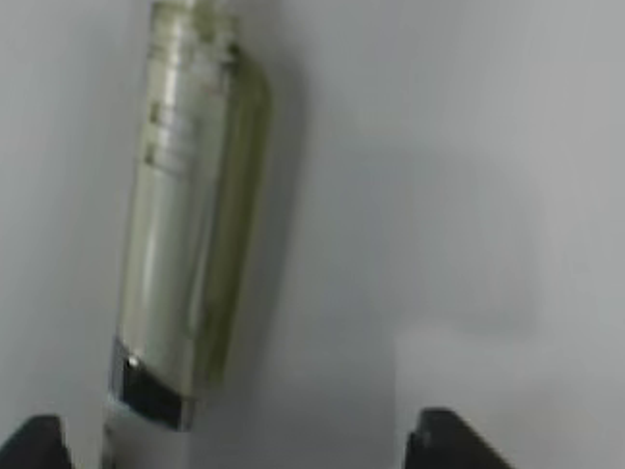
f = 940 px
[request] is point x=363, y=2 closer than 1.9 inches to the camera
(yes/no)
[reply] No.
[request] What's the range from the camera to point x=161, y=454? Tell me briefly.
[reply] 4.6 inches from the camera.
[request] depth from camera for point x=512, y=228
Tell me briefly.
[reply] Somewhere near 4.9 inches.
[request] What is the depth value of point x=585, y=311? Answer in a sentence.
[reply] It's 5.0 inches away.
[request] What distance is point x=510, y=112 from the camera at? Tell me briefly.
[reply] Around 4.7 inches.
